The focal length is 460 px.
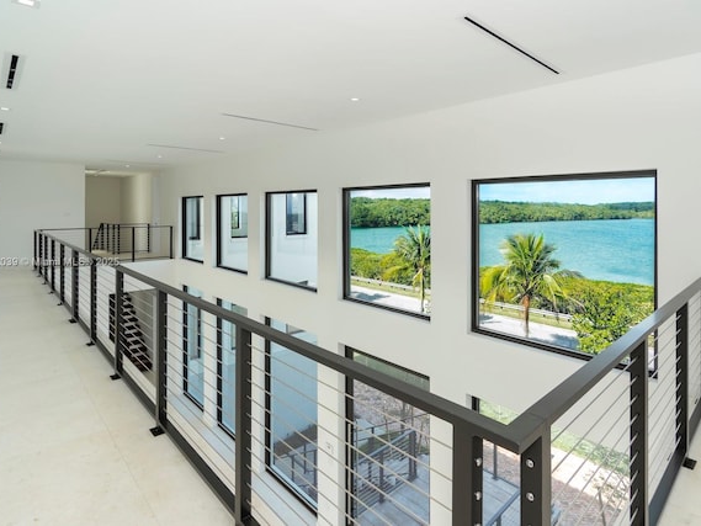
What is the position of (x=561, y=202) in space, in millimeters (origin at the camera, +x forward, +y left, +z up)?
(3978, -1821, 521)

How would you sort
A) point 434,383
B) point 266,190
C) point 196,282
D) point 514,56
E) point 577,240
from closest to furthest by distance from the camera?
1. point 514,56
2. point 577,240
3. point 434,383
4. point 266,190
5. point 196,282

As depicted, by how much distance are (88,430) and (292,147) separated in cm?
494

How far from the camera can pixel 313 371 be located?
6.61 m

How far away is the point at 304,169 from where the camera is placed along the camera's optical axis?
21.1 ft

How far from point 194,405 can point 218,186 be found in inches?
250

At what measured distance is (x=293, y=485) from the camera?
17.7 feet

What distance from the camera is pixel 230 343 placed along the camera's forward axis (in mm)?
8998

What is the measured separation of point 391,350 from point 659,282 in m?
2.73

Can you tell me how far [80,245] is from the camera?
11.4m

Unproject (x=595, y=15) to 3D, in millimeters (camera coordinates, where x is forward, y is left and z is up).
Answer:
(2428, -1294, 1306)

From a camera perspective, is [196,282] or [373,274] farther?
[196,282]

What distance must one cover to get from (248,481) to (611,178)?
335 centimetres

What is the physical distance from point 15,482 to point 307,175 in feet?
16.2

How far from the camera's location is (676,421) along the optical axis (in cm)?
226

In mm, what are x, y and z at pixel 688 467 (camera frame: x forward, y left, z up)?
(2116, -1557, -943)

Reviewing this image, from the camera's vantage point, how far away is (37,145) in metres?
7.62

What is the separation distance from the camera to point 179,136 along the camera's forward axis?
20.6 ft

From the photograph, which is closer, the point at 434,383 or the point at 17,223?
the point at 434,383

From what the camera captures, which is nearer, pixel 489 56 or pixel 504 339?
pixel 489 56

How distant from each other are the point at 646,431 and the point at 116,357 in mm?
3070

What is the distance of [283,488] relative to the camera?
16.8 feet

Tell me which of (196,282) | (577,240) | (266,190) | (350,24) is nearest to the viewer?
(350,24)
